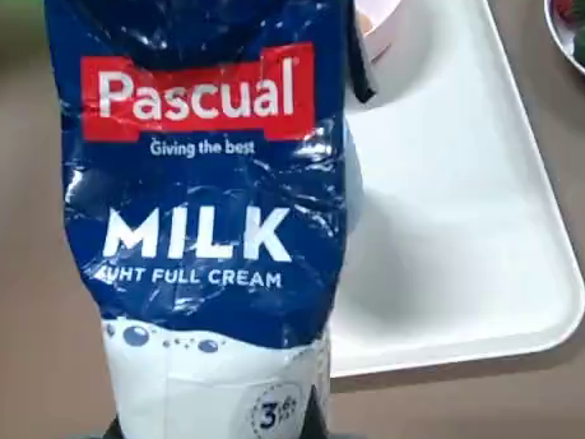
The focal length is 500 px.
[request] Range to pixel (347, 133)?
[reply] ~13.7 in
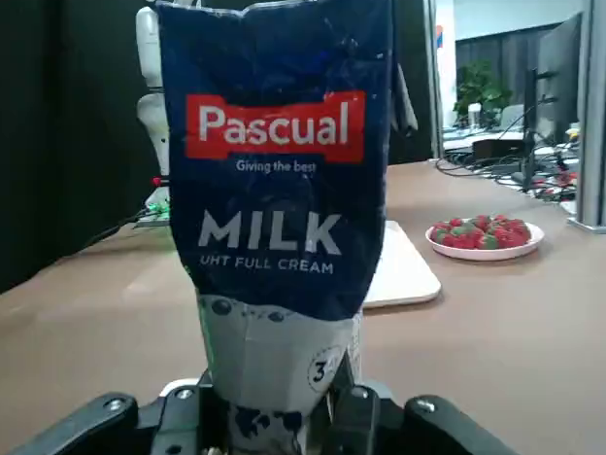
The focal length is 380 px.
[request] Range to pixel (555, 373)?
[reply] ~13.0 in
